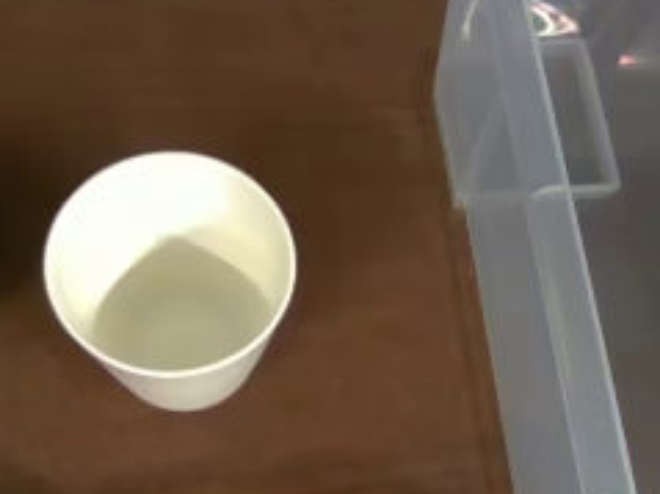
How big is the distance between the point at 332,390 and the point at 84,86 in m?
0.175

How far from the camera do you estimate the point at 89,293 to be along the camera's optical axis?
1.035 ft

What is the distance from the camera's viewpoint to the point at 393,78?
41.5 cm

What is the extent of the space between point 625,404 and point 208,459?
16.5 centimetres

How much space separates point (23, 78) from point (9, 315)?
0.113 m

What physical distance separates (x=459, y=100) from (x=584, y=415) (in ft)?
0.584

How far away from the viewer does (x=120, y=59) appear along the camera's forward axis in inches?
16.05

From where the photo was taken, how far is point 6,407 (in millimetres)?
336

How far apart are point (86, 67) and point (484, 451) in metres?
0.239

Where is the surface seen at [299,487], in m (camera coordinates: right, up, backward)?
(-0.012, -0.091, -0.333)

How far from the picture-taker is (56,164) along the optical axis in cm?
38.3

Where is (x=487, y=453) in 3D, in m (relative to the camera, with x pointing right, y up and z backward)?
(0.060, -0.080, -0.345)

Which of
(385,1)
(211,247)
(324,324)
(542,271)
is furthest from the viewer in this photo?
(385,1)

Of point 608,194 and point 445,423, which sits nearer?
point 445,423

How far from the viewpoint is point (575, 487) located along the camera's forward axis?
221mm

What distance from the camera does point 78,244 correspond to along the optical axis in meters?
0.296

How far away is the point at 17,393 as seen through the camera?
1.112 ft

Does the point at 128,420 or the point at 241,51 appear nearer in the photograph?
the point at 128,420

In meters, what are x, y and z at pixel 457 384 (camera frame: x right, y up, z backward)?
(0.050, -0.055, -0.356)

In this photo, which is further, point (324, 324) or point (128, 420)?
point (324, 324)

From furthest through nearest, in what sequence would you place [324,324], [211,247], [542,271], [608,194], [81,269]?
[608,194] > [324,324] > [211,247] > [81,269] > [542,271]

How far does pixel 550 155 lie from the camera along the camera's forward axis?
9.72 inches

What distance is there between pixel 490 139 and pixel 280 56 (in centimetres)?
12.6
